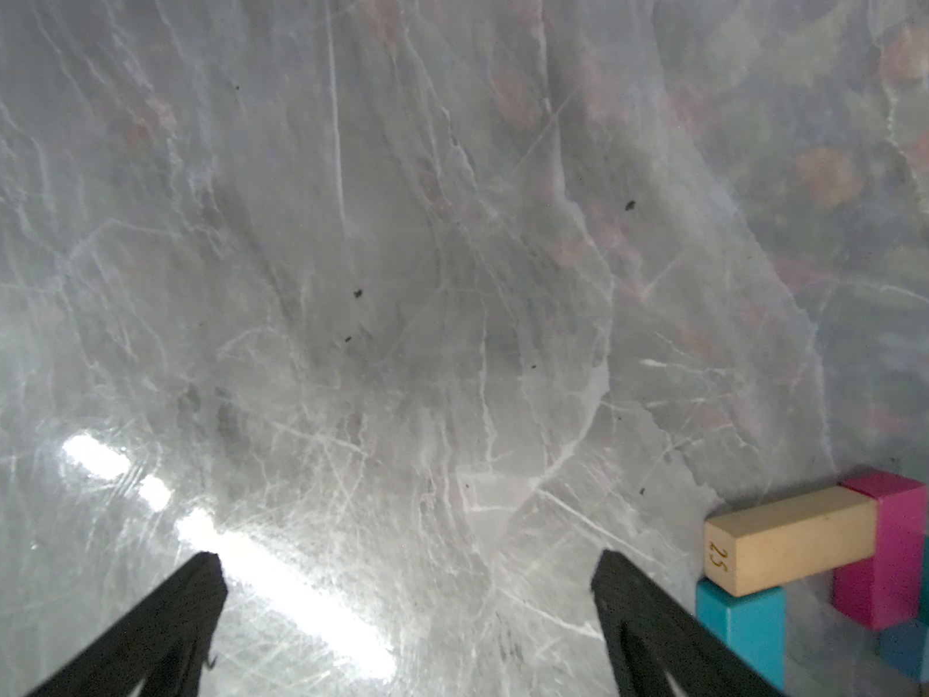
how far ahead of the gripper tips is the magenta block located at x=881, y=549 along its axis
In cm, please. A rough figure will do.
5 cm
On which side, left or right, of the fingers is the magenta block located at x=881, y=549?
right
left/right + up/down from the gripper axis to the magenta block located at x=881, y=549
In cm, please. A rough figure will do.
right: 20 cm, then down: 6 cm
